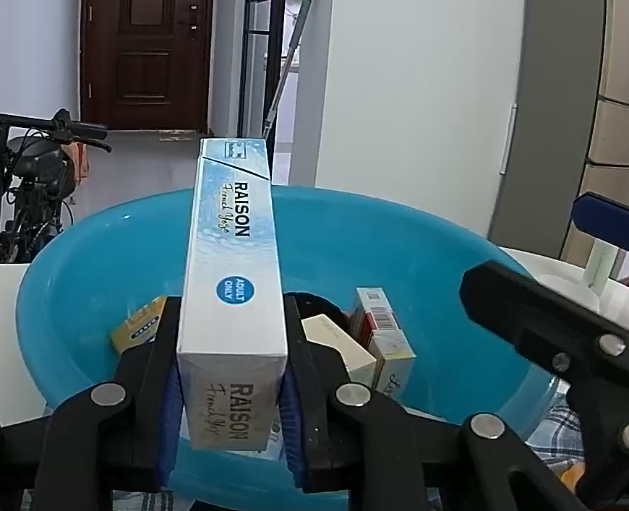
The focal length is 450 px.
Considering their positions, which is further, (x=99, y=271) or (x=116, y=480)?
(x=99, y=271)

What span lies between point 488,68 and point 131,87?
10.432 ft

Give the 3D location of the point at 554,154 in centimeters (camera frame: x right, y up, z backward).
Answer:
(101.9, 37.4, -163.1)

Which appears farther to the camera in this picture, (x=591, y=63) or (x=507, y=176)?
(x=507, y=176)

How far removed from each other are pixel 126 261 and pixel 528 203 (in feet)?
6.119

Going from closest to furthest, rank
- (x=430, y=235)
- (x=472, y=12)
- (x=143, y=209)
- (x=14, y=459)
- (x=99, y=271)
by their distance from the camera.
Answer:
(x=14, y=459)
(x=99, y=271)
(x=143, y=209)
(x=430, y=235)
(x=472, y=12)

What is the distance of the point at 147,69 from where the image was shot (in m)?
3.557

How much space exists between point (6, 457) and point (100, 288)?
0.851ft

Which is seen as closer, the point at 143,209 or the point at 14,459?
the point at 14,459

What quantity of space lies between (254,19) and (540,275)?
271.7cm

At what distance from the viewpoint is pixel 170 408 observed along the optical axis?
82 millimetres

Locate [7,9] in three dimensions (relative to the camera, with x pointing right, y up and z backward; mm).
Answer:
(-1296, 1046, -1355)

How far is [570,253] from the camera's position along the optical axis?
1.654 meters

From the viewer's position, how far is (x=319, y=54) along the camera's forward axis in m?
1.499

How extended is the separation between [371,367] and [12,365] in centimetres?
26.5

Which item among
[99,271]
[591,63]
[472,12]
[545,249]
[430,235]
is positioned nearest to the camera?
[99,271]

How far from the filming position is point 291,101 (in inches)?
96.73

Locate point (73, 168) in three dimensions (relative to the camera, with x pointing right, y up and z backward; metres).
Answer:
(-1.498, 0.526, -2.442)

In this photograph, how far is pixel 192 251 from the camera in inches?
4.22

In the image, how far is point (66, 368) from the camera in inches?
6.74

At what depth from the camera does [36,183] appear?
1.124 m

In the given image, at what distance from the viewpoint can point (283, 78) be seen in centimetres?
173.7

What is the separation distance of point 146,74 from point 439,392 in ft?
13.212
